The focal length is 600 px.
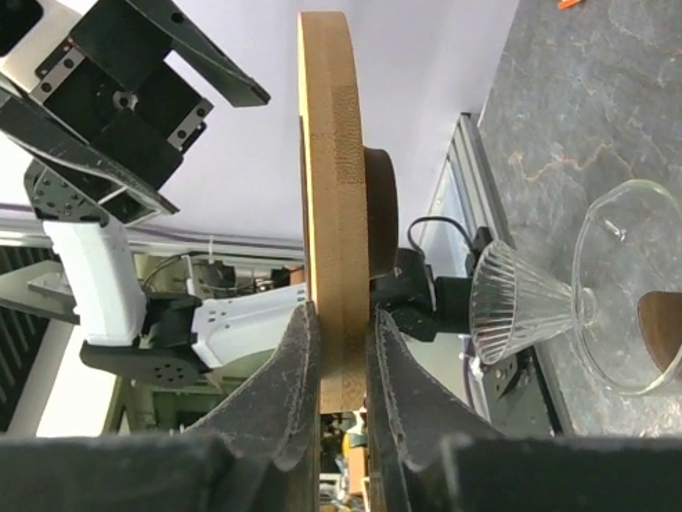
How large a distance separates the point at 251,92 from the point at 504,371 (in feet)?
1.30

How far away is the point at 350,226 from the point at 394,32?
695mm

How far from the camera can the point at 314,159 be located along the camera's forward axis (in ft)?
0.41

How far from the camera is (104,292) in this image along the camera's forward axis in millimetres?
574

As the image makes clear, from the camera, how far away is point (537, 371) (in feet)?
1.80

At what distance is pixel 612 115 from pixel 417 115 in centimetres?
41.7

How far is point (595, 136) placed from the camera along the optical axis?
18.75 inches

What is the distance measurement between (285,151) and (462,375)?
41.0 centimetres

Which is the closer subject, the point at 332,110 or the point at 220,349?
the point at 332,110

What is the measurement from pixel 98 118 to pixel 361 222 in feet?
1.04

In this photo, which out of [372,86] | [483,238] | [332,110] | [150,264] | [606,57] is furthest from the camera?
[150,264]

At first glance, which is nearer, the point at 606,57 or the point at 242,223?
the point at 606,57

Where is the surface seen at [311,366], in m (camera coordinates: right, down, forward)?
(-0.005, 0.019, 0.104)

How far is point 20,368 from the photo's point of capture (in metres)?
4.04

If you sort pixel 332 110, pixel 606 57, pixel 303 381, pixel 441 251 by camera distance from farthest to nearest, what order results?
pixel 441 251 → pixel 606 57 → pixel 332 110 → pixel 303 381

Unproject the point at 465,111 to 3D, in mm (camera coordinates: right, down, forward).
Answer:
(178, -206, 843)

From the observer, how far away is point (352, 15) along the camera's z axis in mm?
740

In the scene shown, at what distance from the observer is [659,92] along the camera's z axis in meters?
0.40

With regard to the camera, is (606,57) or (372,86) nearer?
(606,57)

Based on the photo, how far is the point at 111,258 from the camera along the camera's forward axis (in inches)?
21.80

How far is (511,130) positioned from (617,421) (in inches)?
13.83

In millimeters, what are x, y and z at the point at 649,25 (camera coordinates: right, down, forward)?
(217, -162, 410)

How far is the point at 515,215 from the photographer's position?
63.0cm
